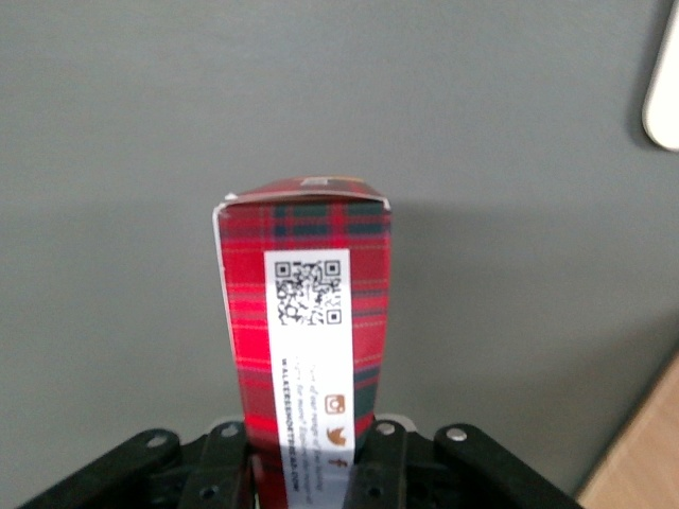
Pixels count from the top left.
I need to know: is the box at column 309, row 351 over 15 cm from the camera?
no

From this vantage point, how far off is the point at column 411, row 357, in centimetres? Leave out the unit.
44.8

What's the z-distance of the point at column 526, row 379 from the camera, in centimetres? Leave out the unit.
47.2

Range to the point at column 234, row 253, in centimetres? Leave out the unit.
10.5

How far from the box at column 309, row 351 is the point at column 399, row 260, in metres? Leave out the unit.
0.302

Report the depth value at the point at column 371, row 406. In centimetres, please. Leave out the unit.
12.0

